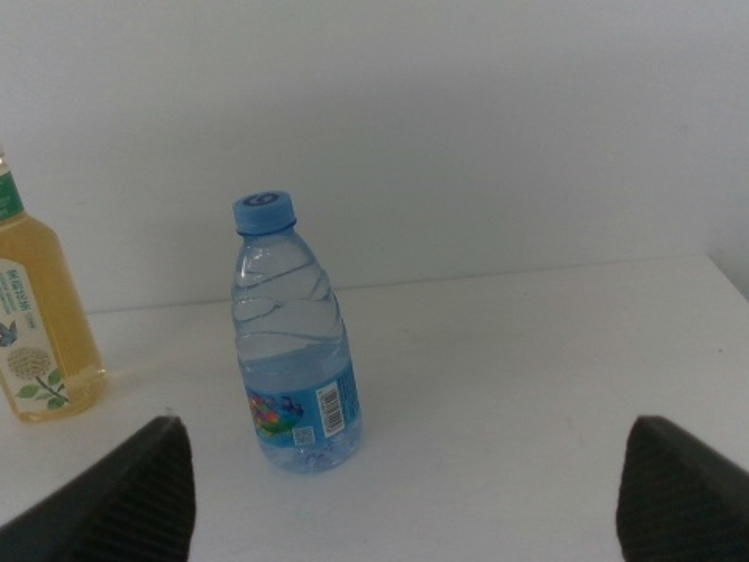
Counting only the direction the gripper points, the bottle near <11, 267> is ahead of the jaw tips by 33.8 centimetres.
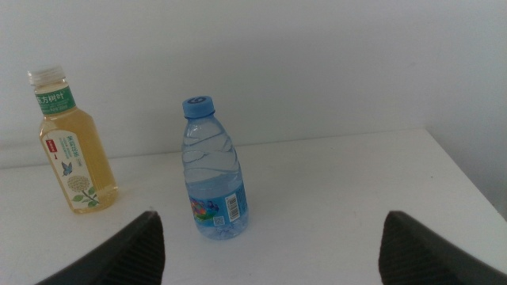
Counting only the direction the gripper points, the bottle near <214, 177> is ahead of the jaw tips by 24.6 centimetres.
